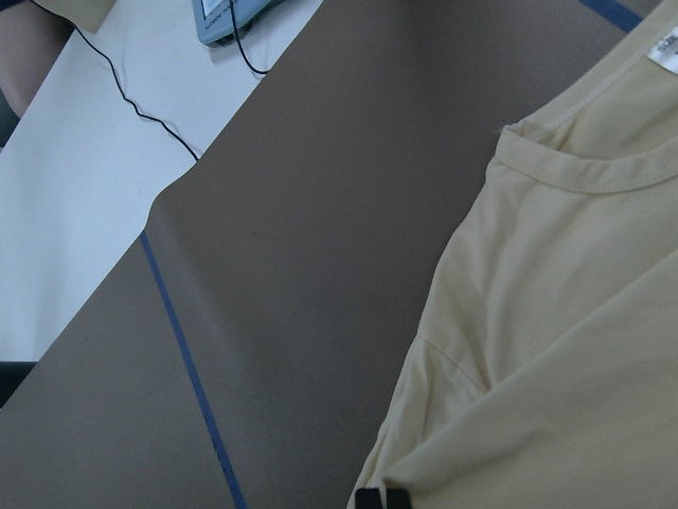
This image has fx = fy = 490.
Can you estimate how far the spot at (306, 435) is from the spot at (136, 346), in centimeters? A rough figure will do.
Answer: 23 cm
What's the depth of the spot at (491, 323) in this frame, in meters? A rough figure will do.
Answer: 0.28 m
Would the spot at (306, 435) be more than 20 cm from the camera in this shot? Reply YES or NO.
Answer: YES
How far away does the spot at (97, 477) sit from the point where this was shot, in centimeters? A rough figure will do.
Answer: 48 cm
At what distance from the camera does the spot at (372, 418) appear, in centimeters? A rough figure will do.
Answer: 32 cm
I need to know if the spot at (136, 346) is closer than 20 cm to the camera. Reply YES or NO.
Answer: NO
